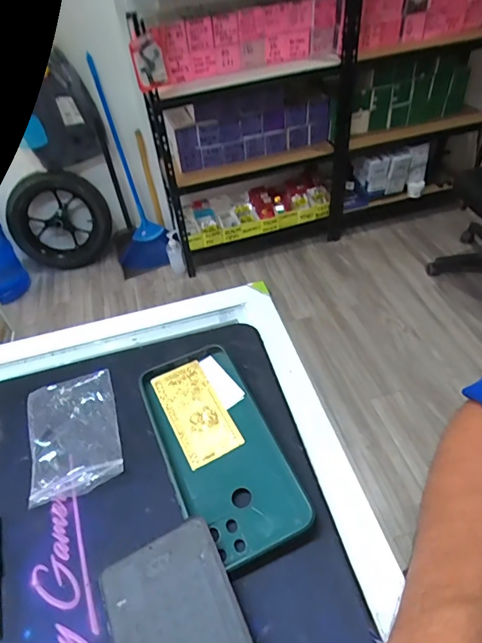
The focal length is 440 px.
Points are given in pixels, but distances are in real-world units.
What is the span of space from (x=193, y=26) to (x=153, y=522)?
55.89 inches

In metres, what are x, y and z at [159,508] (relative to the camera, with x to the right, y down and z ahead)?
(-0.057, 0.131, 0.306)

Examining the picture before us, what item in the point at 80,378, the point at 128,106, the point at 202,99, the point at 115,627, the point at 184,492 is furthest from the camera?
the point at 128,106

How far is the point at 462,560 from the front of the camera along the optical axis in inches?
8.41

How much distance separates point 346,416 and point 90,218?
1.336m

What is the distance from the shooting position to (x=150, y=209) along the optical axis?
1.955m

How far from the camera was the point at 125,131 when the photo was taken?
5.604 feet

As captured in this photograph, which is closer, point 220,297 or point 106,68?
point 220,297

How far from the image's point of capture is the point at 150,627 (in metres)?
0.252

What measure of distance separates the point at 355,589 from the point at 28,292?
1957 mm

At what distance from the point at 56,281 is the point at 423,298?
1.583 metres

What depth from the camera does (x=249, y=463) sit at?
31.4cm

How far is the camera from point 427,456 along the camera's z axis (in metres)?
1.295

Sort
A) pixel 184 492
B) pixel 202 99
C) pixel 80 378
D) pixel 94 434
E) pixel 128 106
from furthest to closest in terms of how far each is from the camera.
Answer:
pixel 128 106
pixel 202 99
pixel 80 378
pixel 94 434
pixel 184 492

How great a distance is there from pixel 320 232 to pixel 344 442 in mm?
1076

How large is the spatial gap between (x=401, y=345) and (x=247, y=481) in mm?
1464

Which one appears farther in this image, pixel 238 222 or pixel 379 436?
pixel 238 222

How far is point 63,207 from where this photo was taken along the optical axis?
1.846 metres

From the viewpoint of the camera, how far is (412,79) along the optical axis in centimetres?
156.7

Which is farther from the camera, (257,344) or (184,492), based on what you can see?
(257,344)

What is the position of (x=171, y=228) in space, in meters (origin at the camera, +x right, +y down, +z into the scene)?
(-0.313, -0.421, 1.987)

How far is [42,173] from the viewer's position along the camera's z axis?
171.3cm

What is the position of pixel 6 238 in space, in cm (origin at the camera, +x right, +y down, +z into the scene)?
(-95.5, -33.7, 178.8)
